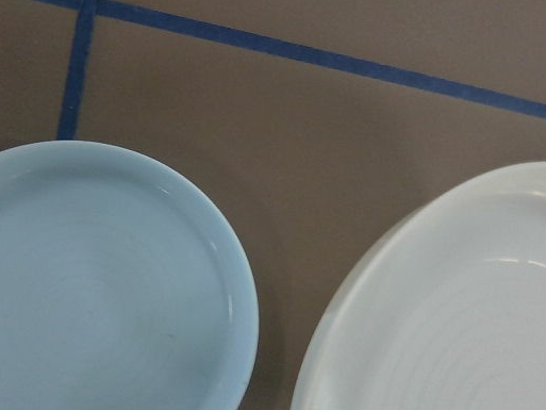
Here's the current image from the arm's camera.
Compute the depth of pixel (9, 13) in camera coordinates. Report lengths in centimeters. 25.8 cm
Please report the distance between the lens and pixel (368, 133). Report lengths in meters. 0.299 m
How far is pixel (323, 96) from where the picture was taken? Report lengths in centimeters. 29.4 cm
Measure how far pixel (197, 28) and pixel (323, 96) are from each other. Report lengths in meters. 0.081 m
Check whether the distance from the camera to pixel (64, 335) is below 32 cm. yes
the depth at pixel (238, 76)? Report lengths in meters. 0.283 m
